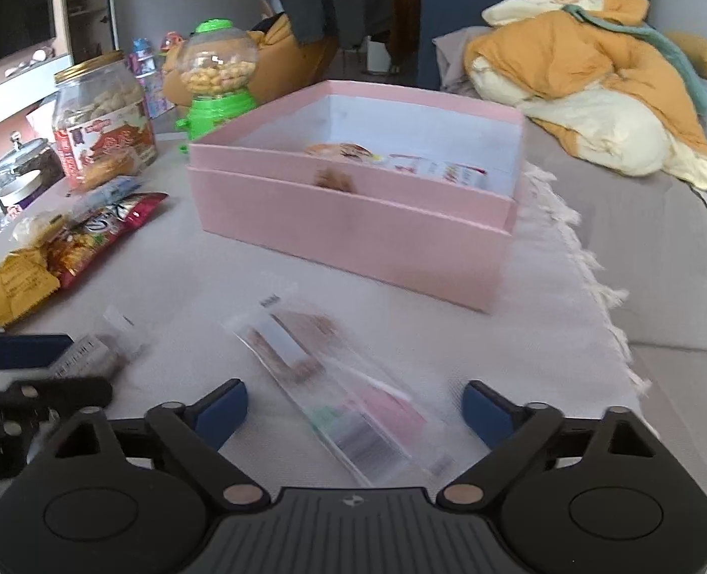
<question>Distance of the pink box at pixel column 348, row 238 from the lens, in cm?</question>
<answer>19.8 centimeters.</answer>
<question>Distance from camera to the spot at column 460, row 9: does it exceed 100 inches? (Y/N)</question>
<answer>N.</answer>
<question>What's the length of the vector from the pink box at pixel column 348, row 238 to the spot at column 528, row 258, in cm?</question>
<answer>12.2 centimeters.</answer>
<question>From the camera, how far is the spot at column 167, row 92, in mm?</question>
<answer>1343 millimeters.</answer>
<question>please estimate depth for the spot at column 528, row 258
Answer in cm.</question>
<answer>22.8 centimeters.</answer>
